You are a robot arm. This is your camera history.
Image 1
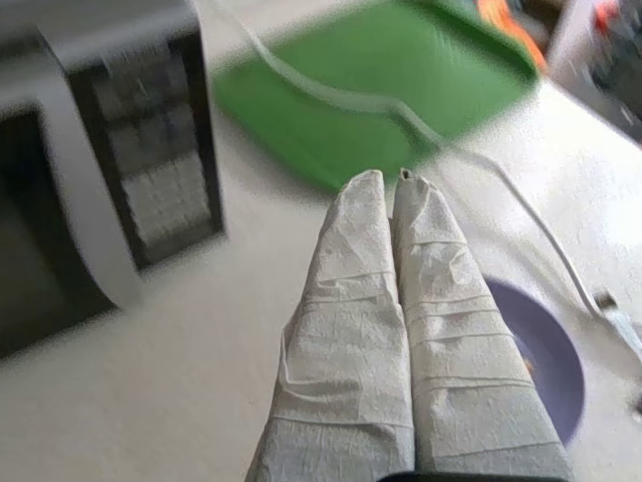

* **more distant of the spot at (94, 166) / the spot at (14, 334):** the spot at (14, 334)
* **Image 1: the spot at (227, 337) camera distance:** 54.8 cm
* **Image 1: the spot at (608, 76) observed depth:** 120.9 cm
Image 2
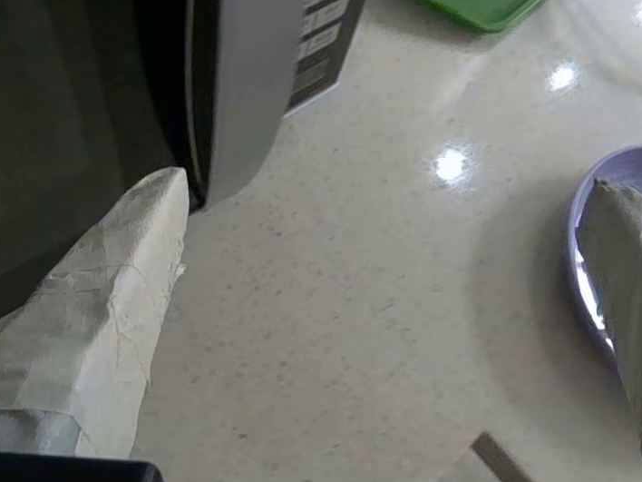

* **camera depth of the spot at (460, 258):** 36.4 cm
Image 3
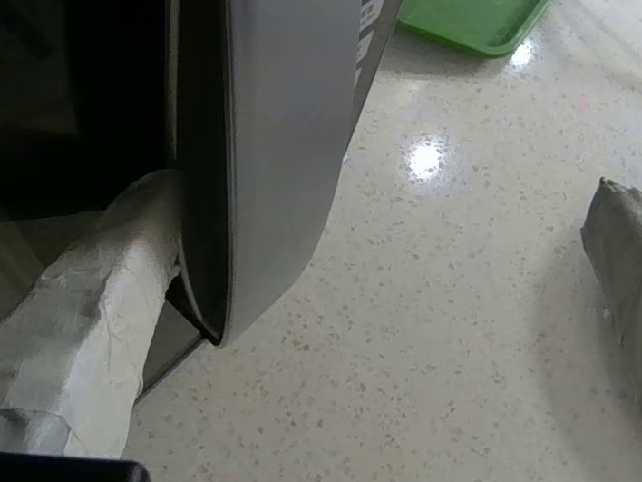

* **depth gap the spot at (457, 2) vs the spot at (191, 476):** 13.6 cm
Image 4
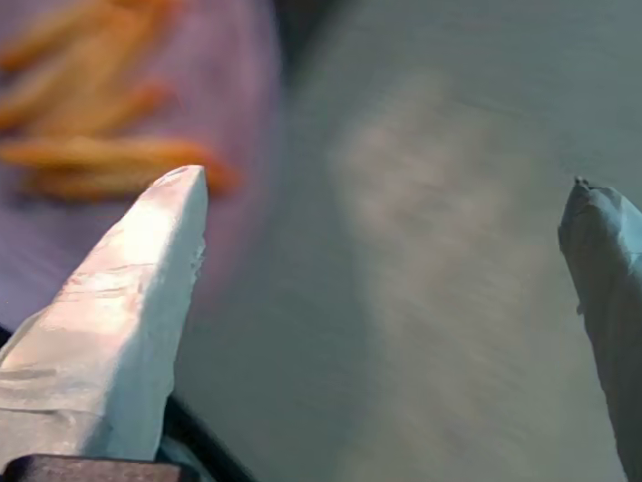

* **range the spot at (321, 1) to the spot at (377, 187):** 7.1 cm
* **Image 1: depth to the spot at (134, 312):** 55.5 cm
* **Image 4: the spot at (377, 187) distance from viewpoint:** 22.1 cm
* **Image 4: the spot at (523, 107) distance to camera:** 19.6 cm
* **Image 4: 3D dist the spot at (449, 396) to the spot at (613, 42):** 14.1 cm
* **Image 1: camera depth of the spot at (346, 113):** 71.1 cm
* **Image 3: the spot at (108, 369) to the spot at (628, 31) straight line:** 44.7 cm
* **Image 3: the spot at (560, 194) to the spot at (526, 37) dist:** 11.9 cm
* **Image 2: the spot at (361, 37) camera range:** 40.4 cm
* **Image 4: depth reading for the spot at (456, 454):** 23.8 cm
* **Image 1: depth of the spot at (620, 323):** 56.5 cm
